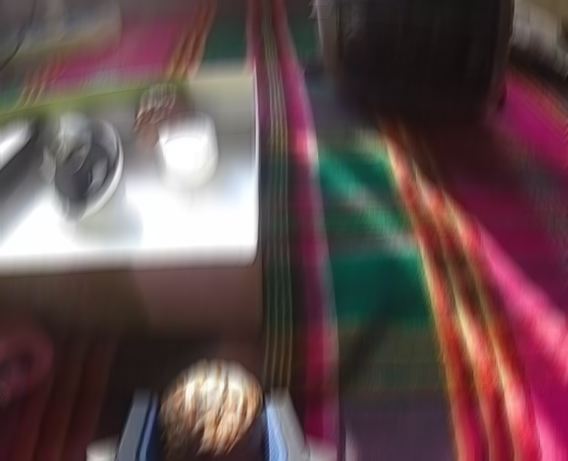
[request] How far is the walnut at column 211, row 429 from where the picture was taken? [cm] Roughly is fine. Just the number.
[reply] 10
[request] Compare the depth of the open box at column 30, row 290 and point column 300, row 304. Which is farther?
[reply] point column 300, row 304
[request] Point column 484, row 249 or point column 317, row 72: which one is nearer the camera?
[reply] point column 484, row 249
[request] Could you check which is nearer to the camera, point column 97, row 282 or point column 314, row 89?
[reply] point column 97, row 282
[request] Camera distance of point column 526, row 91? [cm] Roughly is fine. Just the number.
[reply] 32
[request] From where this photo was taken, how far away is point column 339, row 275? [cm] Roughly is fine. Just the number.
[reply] 17
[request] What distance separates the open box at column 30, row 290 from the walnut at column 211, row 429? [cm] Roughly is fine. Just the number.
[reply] 8
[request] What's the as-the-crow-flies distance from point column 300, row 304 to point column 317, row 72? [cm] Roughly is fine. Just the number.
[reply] 21
